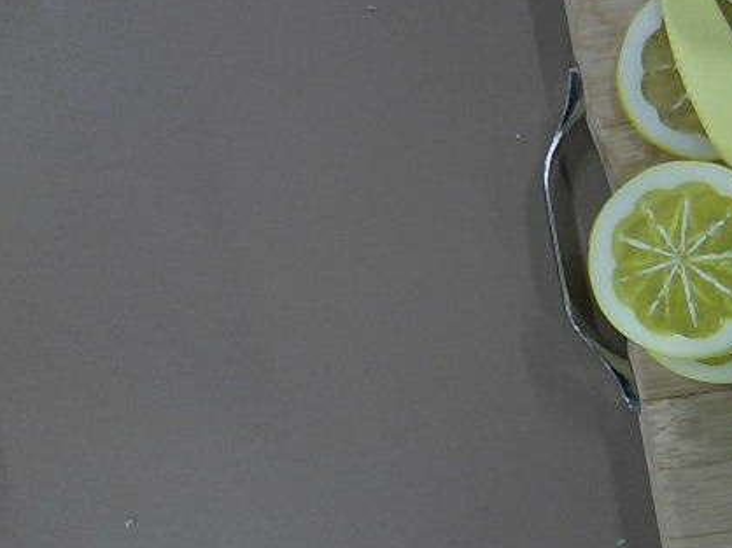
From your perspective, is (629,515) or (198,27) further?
(198,27)

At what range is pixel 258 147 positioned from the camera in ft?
0.935

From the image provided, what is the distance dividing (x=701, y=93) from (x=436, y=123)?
0.279 feet

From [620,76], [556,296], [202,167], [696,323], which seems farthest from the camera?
[202,167]

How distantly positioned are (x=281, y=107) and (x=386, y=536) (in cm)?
15.2

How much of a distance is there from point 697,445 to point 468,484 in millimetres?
76

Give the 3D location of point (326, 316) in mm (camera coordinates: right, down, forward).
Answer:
(-13, 14, 282)

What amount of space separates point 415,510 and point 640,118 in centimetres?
14.9

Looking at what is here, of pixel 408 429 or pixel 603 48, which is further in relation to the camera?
pixel 408 429

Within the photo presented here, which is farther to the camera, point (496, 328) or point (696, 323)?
point (496, 328)

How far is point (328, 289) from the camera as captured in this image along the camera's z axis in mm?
282

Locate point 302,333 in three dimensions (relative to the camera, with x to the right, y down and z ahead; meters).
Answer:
(-0.022, 0.021, 0.284)

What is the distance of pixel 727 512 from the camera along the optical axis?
0.815ft

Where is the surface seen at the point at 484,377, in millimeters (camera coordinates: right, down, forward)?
(40, 35, 273)

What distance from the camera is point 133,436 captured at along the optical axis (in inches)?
11.60

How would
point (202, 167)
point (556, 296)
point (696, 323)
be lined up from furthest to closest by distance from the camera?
point (202, 167)
point (556, 296)
point (696, 323)

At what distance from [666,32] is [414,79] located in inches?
3.25

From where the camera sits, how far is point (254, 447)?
11.32 inches

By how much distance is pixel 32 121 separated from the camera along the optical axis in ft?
0.980

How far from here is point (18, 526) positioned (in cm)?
30.3

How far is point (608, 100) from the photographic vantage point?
252 mm

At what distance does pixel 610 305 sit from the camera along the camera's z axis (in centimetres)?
22.7

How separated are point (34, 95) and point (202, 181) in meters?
0.070
